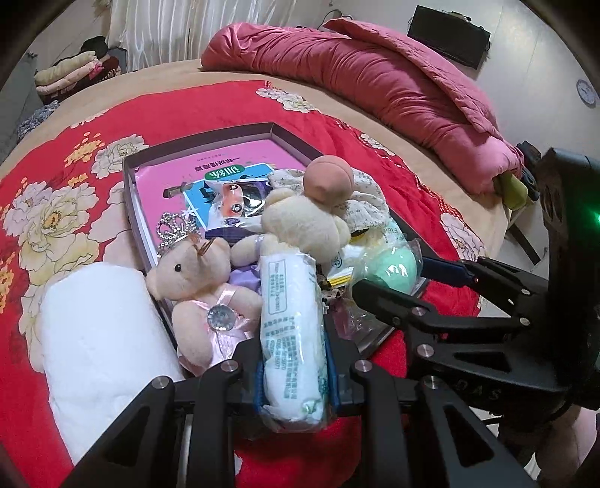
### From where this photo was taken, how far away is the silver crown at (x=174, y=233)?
Close to 12.1 cm.

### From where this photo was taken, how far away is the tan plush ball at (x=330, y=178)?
Close to 14.8 cm.

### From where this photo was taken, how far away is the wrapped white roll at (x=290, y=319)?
Close to 9.3 cm.

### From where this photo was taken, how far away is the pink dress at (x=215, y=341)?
Close to 10.6 cm.

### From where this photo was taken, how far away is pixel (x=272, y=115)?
Close to 39.6 cm.

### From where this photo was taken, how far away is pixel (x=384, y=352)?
Close to 15.8 cm.

